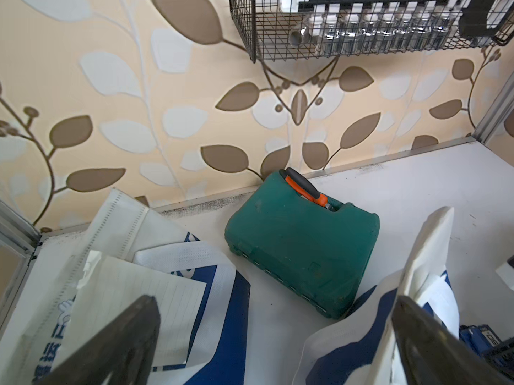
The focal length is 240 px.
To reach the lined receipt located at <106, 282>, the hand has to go left.
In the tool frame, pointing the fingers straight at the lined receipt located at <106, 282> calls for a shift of 13 cm to the left and 6 cm down.
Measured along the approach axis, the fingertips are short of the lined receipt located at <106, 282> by 6 cm.
